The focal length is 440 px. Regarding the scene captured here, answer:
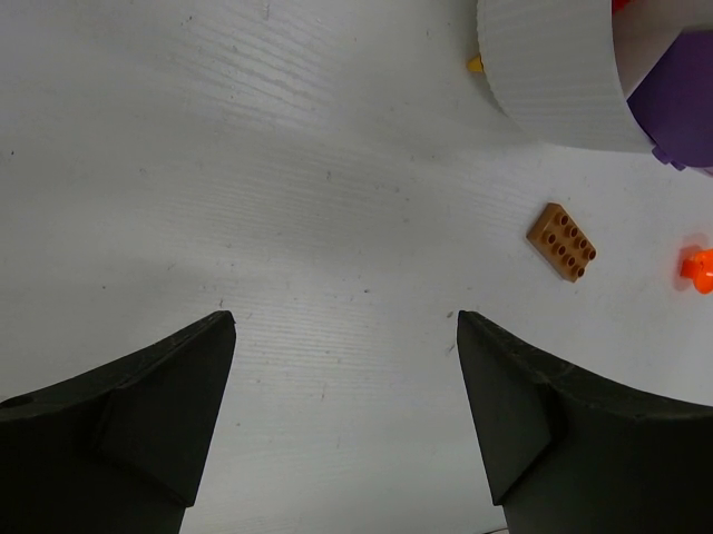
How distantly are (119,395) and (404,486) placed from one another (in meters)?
0.298

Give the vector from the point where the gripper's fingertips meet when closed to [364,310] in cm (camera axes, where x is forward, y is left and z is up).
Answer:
(11.8, -0.9, -0.7)

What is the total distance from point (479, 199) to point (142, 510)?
249 mm

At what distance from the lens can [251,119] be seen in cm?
20.7

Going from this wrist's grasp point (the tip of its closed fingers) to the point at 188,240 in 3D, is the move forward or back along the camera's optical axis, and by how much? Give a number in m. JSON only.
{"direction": "forward", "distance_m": 0.060}

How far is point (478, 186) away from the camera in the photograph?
279mm

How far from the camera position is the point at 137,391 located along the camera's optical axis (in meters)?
0.087

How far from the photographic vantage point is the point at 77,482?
0.225 ft

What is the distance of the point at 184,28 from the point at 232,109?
0.121 feet

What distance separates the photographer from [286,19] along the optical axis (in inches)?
7.92

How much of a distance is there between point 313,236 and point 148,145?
0.091 meters

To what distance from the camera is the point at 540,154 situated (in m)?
0.296

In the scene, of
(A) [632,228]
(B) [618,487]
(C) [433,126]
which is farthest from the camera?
(A) [632,228]

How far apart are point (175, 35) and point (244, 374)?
0.170 metres

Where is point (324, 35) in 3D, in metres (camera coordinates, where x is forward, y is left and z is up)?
(0.210, 0.017, 0.116)

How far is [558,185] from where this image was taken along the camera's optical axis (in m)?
0.312

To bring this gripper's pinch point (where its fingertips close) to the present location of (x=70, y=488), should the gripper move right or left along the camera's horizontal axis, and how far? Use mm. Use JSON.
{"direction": "left", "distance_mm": 39}

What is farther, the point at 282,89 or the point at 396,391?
the point at 396,391

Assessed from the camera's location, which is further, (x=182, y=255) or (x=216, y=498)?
(x=216, y=498)

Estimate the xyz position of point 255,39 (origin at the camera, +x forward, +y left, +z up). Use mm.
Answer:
(198, 48, 107)

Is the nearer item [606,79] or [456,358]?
[606,79]

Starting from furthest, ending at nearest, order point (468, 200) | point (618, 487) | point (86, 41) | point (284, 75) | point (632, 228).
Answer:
point (632, 228) > point (468, 200) > point (284, 75) > point (86, 41) > point (618, 487)

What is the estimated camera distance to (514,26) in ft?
0.661

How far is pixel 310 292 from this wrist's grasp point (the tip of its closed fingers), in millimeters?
100

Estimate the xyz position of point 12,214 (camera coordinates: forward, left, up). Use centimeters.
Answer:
(17.6, 14.2, 2.4)

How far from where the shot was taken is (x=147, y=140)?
190mm

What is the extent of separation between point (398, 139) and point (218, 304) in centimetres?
13.3
